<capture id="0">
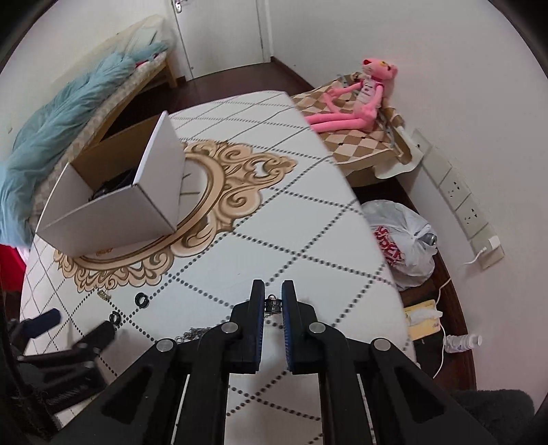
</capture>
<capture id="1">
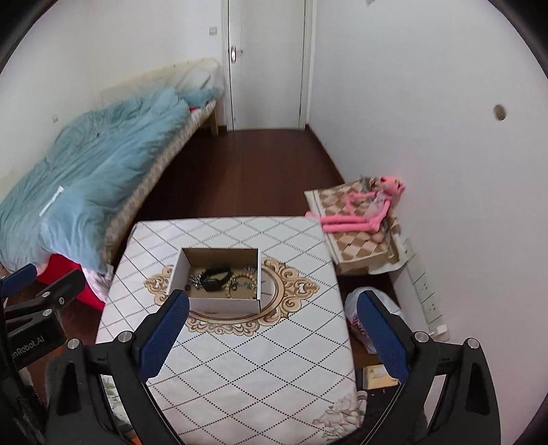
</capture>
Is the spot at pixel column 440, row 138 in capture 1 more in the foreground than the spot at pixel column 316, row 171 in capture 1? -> Yes
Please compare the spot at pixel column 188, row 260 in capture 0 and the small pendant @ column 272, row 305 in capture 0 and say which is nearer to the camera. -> small pendant @ column 272, row 305 in capture 0
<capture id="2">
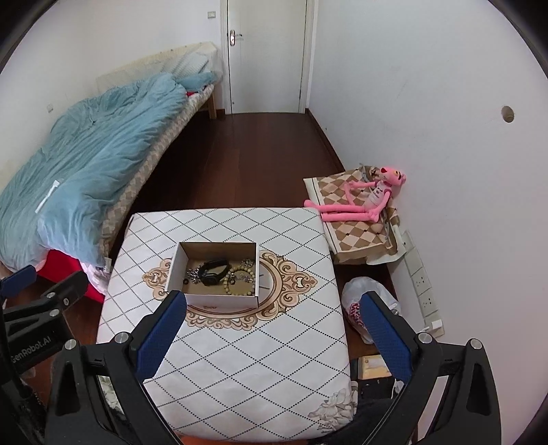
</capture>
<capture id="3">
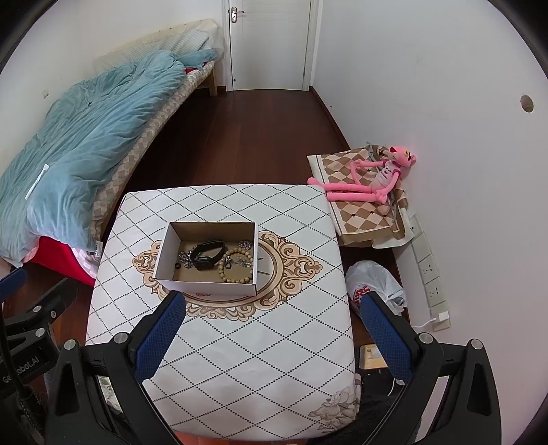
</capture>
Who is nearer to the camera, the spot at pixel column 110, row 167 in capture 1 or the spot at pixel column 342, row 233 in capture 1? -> spot at pixel column 110, row 167 in capture 1
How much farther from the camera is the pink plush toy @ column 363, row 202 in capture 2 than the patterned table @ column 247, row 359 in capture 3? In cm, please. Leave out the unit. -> 62.8
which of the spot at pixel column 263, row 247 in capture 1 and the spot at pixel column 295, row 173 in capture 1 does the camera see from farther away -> spot at pixel column 295, row 173 in capture 1
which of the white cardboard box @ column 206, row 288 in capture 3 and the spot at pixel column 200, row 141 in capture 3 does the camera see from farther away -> spot at pixel column 200, row 141 in capture 3
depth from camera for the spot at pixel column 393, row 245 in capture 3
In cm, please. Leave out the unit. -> 73.2
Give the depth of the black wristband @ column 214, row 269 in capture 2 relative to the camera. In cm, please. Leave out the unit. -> 46.8
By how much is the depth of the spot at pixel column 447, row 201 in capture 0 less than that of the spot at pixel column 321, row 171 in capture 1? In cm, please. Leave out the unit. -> 122.9
